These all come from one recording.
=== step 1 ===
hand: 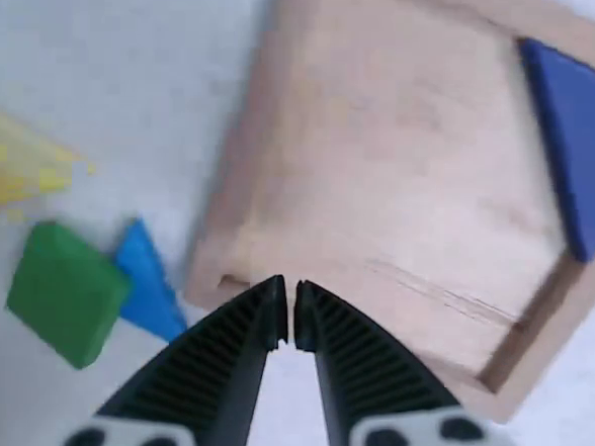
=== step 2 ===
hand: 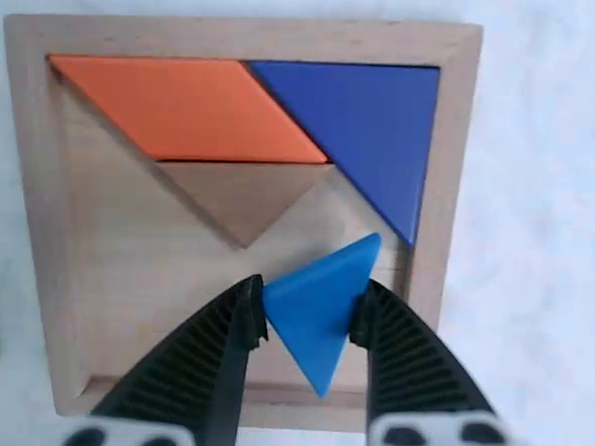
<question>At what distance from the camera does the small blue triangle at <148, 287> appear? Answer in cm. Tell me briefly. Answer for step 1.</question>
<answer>15.1 centimeters, roughly.</answer>
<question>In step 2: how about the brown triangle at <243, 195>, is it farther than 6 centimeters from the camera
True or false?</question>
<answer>true</answer>
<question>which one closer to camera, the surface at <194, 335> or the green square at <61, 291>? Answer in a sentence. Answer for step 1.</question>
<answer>That's the surface at <194, 335>.</answer>
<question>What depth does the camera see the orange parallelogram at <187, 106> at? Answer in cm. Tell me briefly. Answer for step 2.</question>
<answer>Roughly 12.3 centimeters from the viewpoint.</answer>
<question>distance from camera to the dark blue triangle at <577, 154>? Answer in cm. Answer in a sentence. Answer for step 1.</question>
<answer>I'd say 13.1 centimeters.</answer>
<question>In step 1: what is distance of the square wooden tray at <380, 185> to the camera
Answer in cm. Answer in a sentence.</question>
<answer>It's 14.2 centimeters away.</answer>
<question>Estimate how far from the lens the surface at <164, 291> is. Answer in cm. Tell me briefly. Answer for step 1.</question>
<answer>Looks like 15.3 centimeters.</answer>
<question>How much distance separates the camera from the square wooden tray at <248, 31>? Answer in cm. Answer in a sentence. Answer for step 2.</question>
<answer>Its depth is about 11.7 centimeters.</answer>
